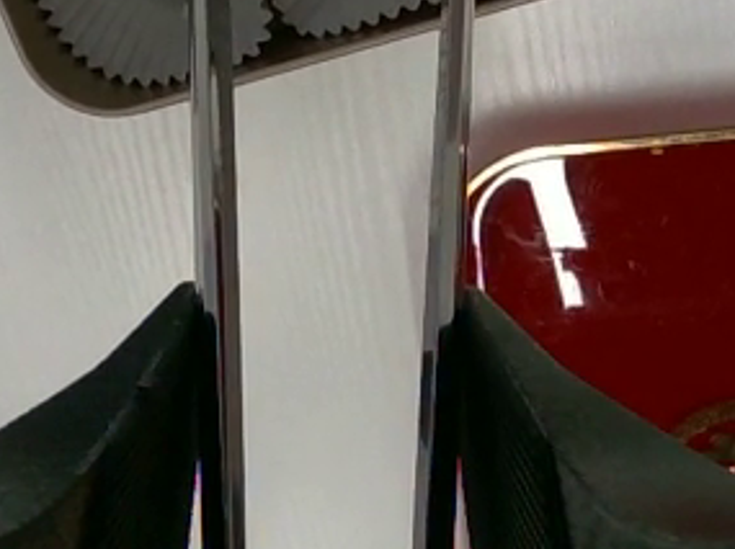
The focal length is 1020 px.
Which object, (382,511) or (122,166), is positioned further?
(382,511)

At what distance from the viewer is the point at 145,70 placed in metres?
0.244

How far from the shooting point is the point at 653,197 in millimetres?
282

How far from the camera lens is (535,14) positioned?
263mm

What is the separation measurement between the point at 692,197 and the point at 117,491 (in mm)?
229

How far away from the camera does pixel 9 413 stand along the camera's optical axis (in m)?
0.331

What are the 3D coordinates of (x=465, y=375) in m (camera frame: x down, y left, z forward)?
(0.012, -0.012, 0.126)

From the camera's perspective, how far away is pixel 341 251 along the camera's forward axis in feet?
0.975

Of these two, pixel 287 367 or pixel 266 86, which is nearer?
pixel 266 86

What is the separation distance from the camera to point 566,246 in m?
0.290

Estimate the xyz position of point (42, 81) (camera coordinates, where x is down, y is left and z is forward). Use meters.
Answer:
(-0.043, 0.071, 0.218)

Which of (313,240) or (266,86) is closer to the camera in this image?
(266,86)

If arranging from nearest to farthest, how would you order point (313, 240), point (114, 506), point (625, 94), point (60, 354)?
point (114, 506) → point (625, 94) → point (313, 240) → point (60, 354)

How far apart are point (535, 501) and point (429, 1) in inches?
6.53

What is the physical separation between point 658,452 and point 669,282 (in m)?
0.212

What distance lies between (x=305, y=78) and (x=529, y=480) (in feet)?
0.663

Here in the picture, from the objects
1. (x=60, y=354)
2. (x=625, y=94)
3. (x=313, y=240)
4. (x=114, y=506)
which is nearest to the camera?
(x=114, y=506)

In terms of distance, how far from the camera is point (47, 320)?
12.40 inches

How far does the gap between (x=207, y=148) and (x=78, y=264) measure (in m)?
0.059

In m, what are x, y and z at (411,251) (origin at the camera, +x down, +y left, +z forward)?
(-0.007, -0.013, 0.296)

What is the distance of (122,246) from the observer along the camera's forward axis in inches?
11.88

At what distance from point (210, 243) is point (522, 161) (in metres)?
0.094

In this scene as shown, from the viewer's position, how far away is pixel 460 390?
0.130 meters
